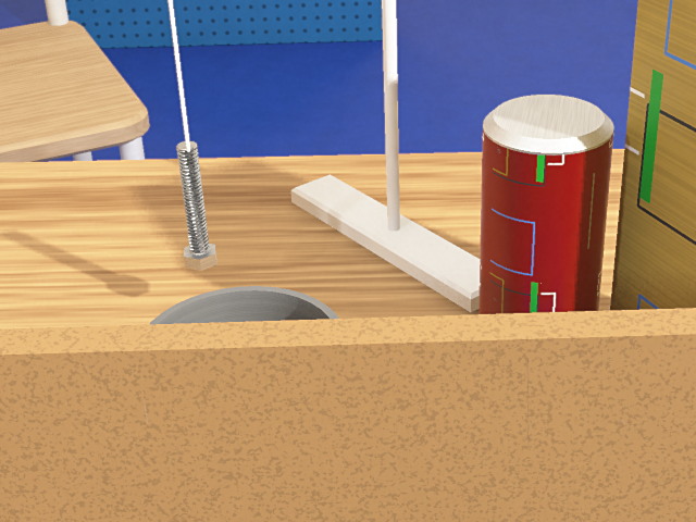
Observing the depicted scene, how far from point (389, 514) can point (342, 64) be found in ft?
8.179

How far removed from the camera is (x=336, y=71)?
270.0 centimetres

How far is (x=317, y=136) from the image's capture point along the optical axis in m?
2.390

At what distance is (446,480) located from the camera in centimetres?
29.3

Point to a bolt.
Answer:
(195, 211)

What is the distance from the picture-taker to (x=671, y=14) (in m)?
0.426

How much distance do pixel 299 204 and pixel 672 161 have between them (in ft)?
0.947

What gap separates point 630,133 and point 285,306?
164mm

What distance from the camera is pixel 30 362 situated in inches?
10.81

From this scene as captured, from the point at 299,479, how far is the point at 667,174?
9.02 inches

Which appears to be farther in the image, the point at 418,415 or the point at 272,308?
the point at 272,308

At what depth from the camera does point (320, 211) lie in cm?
67.4

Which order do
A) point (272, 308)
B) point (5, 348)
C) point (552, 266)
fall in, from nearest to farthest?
point (5, 348)
point (272, 308)
point (552, 266)

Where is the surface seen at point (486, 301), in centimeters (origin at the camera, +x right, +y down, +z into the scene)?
(6.1, 1.8, 50.4)

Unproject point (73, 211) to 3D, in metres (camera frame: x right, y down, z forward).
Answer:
(-0.168, -0.030, 0.703)

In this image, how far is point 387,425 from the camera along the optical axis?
0.931 ft

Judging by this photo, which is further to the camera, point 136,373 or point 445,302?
point 445,302

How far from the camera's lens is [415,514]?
0.299 metres

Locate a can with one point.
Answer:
[544,204]
